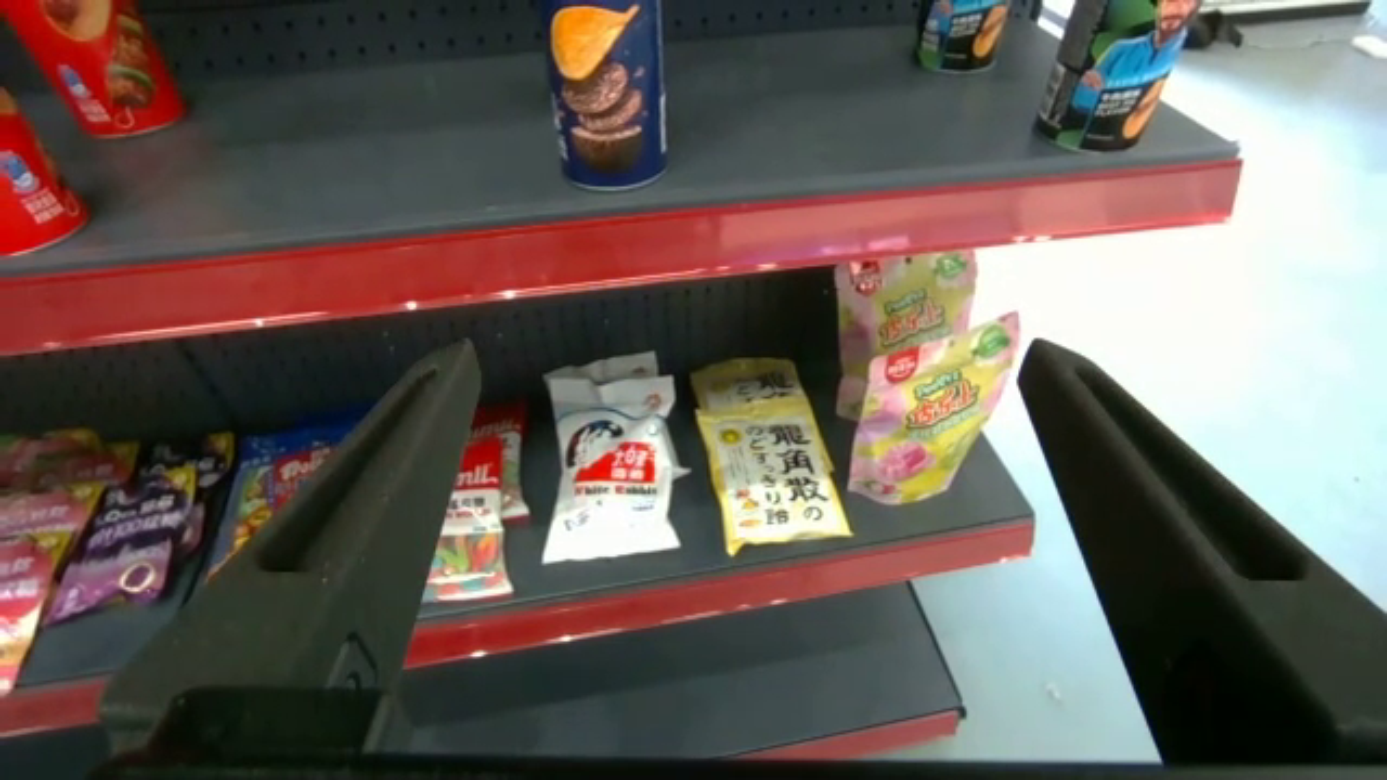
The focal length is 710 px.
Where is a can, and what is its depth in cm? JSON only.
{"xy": [603, 31], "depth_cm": 35.8}
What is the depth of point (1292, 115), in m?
2.59
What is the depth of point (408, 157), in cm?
46.9
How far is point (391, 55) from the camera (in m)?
0.61
